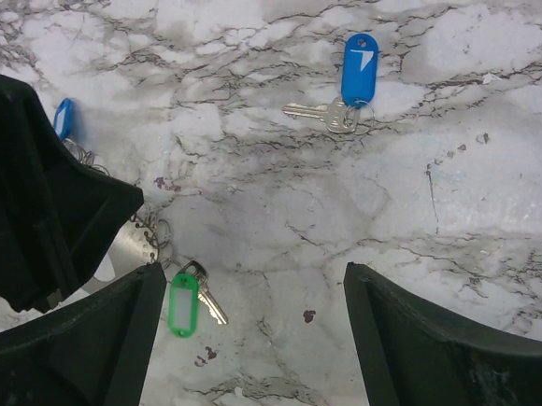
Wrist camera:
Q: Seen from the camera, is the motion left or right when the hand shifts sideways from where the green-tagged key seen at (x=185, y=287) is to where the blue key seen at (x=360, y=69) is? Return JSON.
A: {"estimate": "right"}
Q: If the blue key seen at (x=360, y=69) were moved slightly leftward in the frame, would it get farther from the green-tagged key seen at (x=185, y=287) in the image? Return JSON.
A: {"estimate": "no"}
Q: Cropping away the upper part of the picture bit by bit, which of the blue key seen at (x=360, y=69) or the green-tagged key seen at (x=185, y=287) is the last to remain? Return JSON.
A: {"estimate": "the green-tagged key"}
